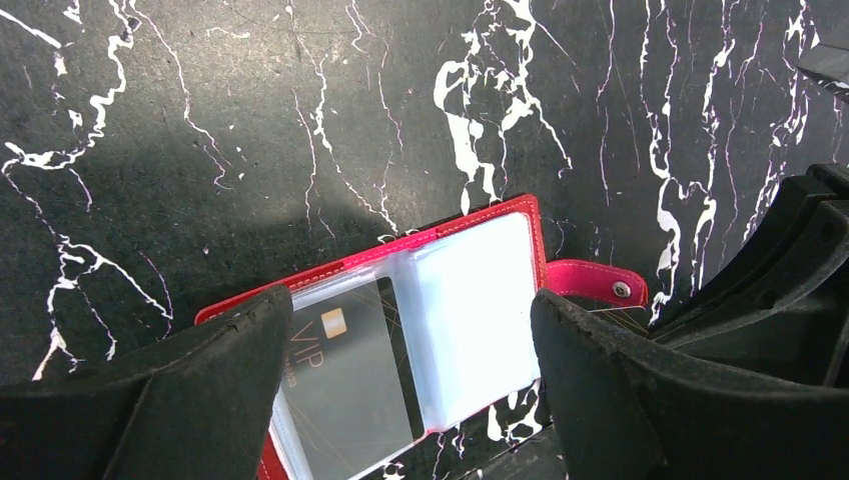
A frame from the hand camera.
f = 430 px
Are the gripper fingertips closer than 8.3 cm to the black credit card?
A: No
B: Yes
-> B
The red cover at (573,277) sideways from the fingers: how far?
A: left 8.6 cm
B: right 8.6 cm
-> B
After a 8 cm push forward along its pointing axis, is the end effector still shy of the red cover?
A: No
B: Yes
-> A
